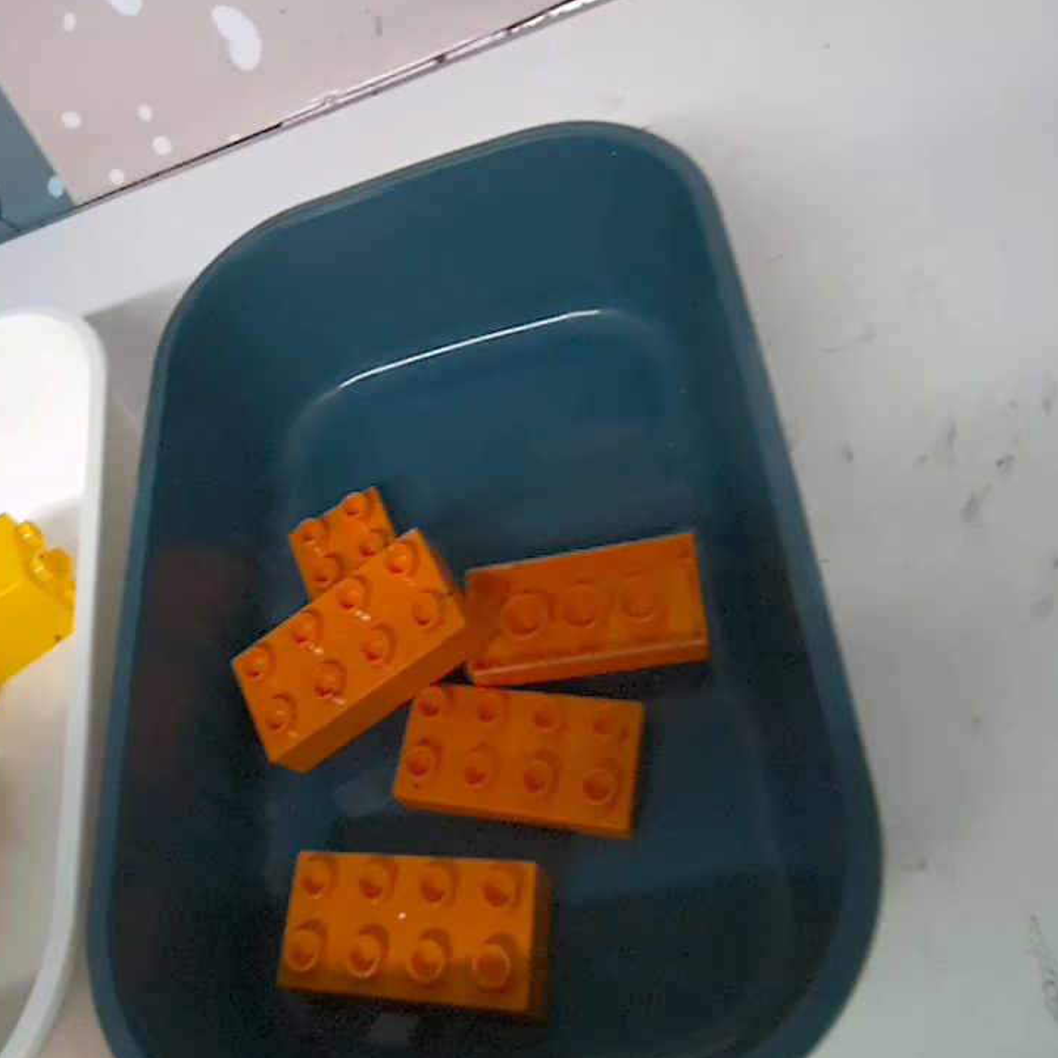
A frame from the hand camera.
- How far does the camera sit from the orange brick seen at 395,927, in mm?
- About 239mm from the camera.
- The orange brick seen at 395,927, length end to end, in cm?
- Looks like 6.4cm.
